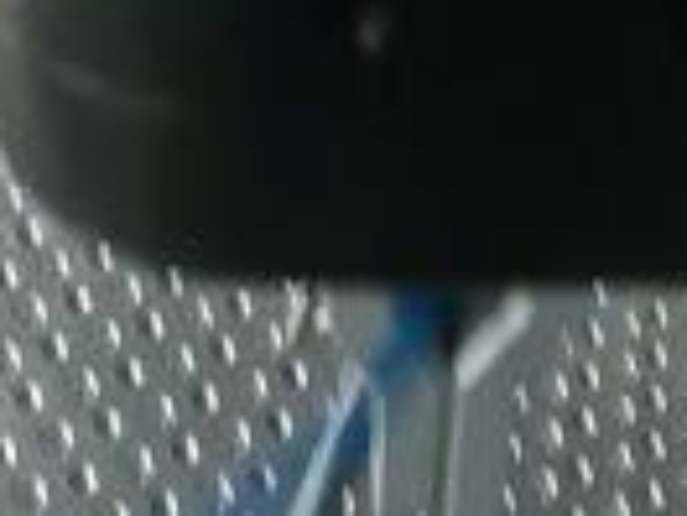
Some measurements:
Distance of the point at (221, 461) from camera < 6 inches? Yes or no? no
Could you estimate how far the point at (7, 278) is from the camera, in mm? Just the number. 415
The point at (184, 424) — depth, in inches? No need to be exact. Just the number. 15
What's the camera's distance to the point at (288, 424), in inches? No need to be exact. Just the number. 16
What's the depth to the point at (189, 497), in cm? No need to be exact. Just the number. 37
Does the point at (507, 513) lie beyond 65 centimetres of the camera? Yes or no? no
